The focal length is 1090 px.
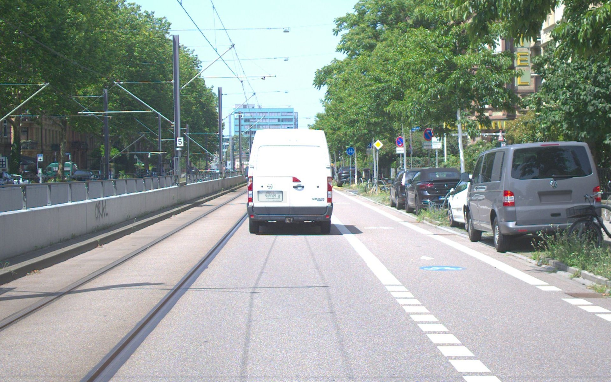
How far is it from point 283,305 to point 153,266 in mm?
5636

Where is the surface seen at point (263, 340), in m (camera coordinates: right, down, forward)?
(-0.37, 1.42, 10.11)

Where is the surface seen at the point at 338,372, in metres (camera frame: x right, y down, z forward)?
(0.28, 1.45, 8.60)

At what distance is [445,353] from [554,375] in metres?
1.19

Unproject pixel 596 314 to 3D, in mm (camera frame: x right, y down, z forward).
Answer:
(3258, 1402, 12138)

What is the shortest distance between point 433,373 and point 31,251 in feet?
37.1

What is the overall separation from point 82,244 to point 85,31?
51.1 meters

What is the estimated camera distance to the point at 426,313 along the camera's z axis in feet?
39.9

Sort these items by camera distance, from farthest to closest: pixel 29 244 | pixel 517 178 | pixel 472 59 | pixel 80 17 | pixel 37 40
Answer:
1. pixel 80 17
2. pixel 37 40
3. pixel 472 59
4. pixel 517 178
5. pixel 29 244

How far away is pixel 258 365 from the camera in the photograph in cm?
881

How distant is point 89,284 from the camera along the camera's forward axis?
600 inches

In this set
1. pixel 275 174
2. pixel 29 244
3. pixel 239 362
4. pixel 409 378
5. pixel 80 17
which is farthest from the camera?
pixel 80 17

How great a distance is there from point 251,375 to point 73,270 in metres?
9.57

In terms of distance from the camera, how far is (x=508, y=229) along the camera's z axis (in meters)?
20.3

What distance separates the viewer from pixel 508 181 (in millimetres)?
20140

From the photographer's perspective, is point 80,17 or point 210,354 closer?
point 210,354

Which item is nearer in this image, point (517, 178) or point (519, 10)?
point (519, 10)

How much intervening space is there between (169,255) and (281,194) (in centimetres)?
528

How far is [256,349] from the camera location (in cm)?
963

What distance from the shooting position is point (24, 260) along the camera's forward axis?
1744cm

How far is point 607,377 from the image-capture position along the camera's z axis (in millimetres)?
8485

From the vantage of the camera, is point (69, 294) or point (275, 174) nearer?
point (69, 294)

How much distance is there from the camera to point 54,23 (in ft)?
219
